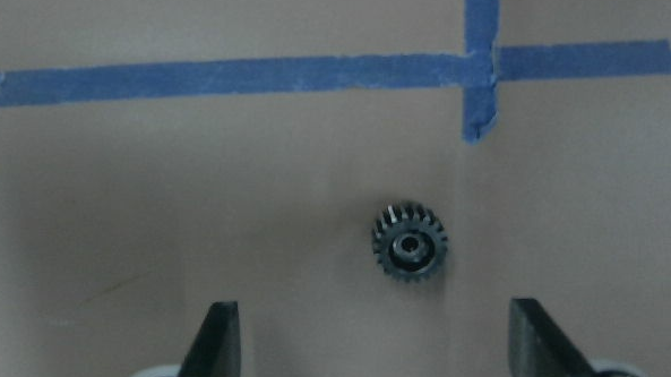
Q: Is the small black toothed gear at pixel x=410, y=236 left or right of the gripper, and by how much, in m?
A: 0.011 meters right.
